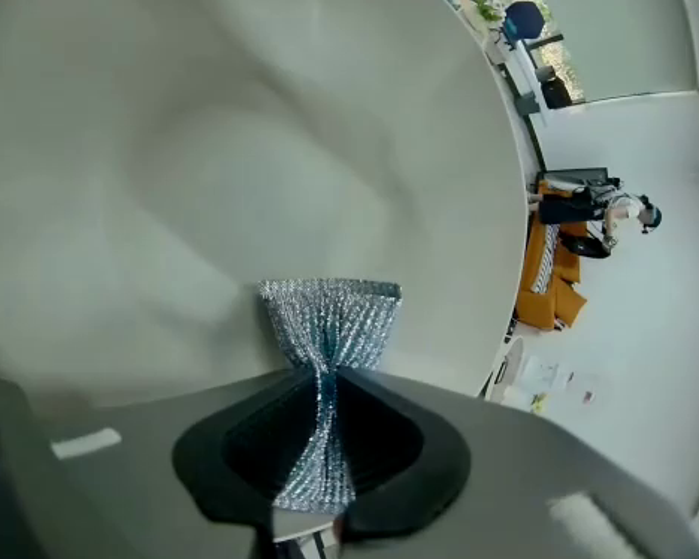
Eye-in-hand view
Looking at the spot at pixel (526, 365) and the spot at pixel (522, 396), the one further back is the spot at pixel (526, 365).
In terms of distance to the camera, between the spot at pixel (523, 269) and the spot at pixel (508, 359) the larger belongs to the spot at pixel (523, 269).
Straight-line distance, the spot at pixel (508, 359) to the spot at pixel (523, 269): 111 centimetres.
